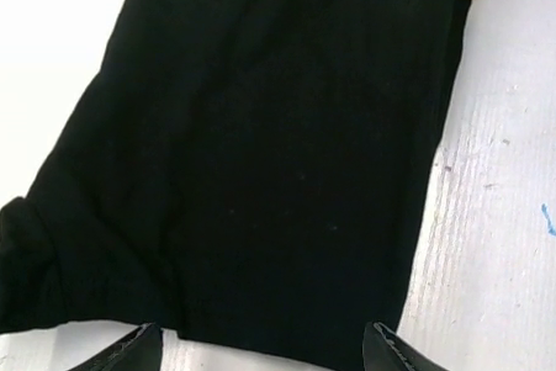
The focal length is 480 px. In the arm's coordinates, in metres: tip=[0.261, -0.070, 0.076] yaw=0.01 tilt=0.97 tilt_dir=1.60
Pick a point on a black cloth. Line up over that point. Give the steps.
Black cloth: at (227, 195)
Where the gripper would land: (274, 328)
Error right in the image: about -0.021 m
Error up in the image: about 0.059 m
Image right, in the arm's axes = (cos(yaw), sin(yaw)) = (cos(0.01), sin(0.01)) = (1.000, 0.010)
Image up, in the arm's axes = (-sin(yaw), cos(yaw)) = (-0.010, 1.000)
Move = error right * image right + error up * image up = -0.021 * (1.000, 0.010) + 0.059 * (-0.010, 1.000) = (-0.022, 0.059) m
Goal = tip + move = (0.261, -0.070) + (-0.022, 0.059) = (0.239, -0.011) m
Length of the move = sqrt((-0.022)^2 + 0.059^2) = 0.063 m
Lined up before the move (within 0.02 m)? 0.063 >= 0.02, so no
